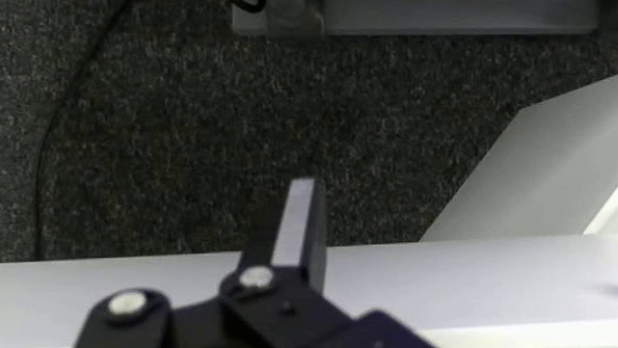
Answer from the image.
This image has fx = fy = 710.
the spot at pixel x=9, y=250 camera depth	41.0 inches.
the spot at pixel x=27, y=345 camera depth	6.6 inches.
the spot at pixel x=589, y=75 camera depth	37.8 inches.
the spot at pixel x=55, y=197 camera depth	40.7 inches.
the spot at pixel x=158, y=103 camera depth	40.1 inches.
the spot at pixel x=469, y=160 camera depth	38.5 inches.
